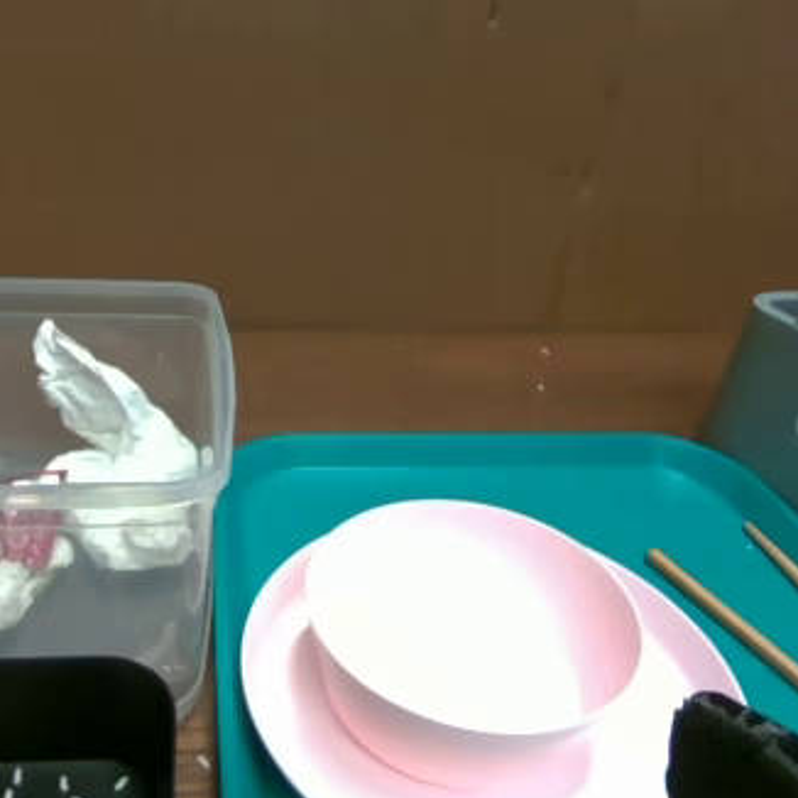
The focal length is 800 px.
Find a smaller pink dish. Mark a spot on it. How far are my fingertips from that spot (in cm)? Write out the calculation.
Where the fingertips would meet: pixel (286, 724), depth ~ 9.5 cm
Smaller pink dish: pixel (473, 620), depth ~ 31.6 cm
Ahead = object depth - fingertip depth = 31.6 - 9.5 = 22.1 cm
Right of the fingertips ~ 7.2 cm
Down from the fingertips ~ 3.7 cm
Straight-line distance = sqrt(ahead**2 + right**2 + down**2) = sqrt(22.1**2 + 7.2**2 + 3.7**2) = 23.5 cm
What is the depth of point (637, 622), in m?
0.275
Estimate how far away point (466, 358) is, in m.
0.599
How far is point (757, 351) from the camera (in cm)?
44.6
